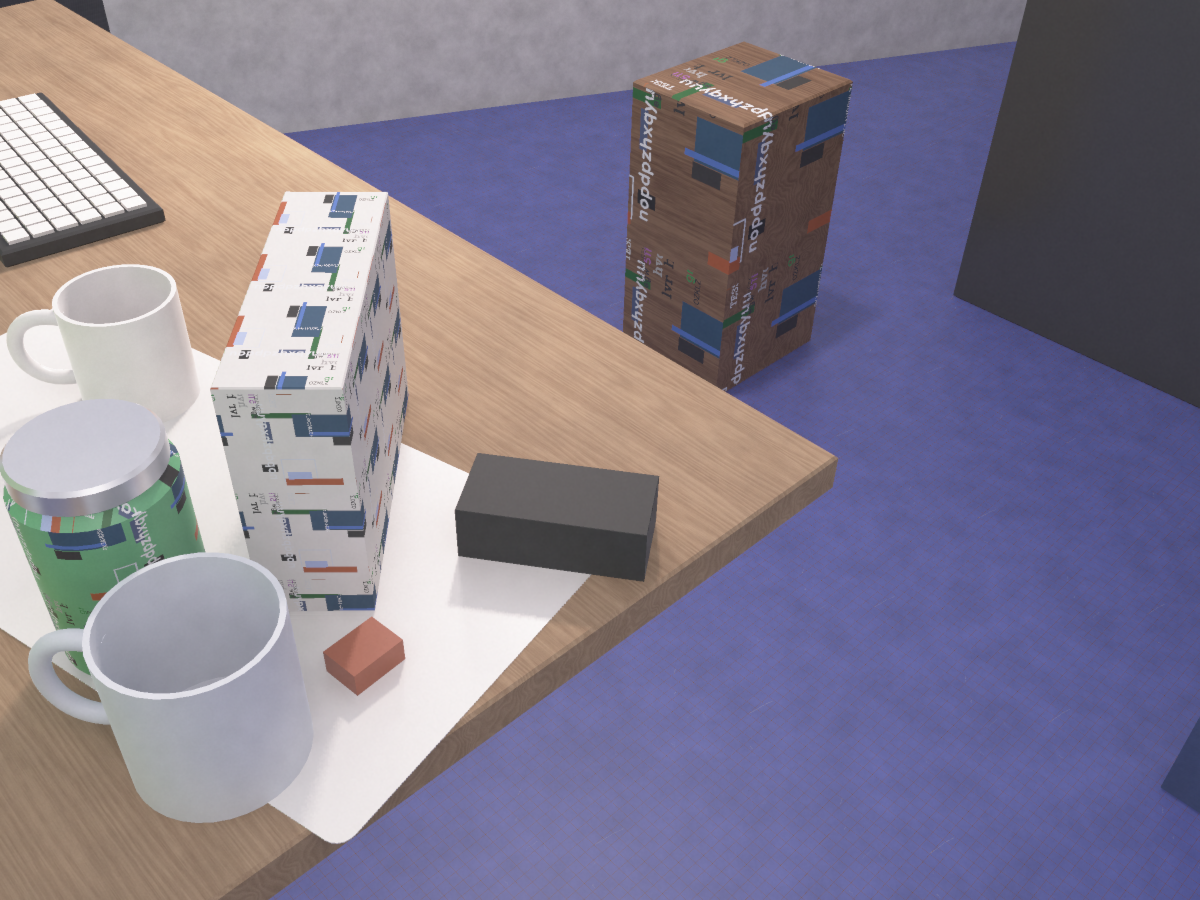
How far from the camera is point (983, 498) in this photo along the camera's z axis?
6.835ft

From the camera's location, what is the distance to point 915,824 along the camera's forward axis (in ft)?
5.125

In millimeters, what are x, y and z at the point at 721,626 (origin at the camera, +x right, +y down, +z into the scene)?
(192, 279, 1831)

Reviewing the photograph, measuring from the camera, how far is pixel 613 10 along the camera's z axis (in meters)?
3.331

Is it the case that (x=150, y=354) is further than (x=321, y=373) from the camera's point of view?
Yes

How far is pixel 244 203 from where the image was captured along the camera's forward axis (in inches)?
39.48

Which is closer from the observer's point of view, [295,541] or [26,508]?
[26,508]

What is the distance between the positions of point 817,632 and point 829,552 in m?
0.187

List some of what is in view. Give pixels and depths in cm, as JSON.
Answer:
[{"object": "jar", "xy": [95, 502], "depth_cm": 52.1}]

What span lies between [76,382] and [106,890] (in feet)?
1.228

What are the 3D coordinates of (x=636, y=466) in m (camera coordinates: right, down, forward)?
(0.023, 0.011, 0.740)

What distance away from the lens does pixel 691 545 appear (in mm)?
685

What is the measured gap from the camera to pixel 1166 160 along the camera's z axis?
2.143 metres

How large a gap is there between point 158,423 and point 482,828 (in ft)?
3.661

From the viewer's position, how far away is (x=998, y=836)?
1.551m

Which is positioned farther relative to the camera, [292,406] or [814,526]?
[814,526]

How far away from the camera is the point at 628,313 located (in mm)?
2377

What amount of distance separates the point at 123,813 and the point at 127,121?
802 mm
